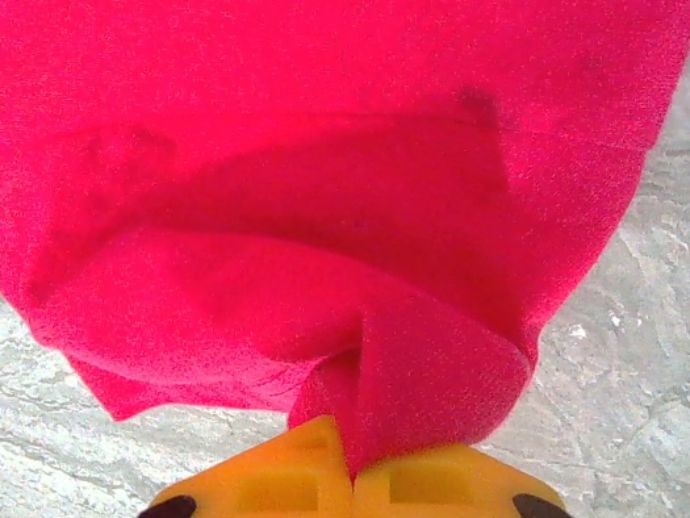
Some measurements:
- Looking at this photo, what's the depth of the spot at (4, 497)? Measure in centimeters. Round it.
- 21 centimeters
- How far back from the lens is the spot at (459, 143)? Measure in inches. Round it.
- 5 inches
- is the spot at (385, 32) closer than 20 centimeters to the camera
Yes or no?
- Yes
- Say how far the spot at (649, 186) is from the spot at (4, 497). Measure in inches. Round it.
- 10 inches
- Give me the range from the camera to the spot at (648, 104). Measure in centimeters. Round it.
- 11 centimeters
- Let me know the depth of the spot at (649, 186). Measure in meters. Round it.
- 0.13 meters
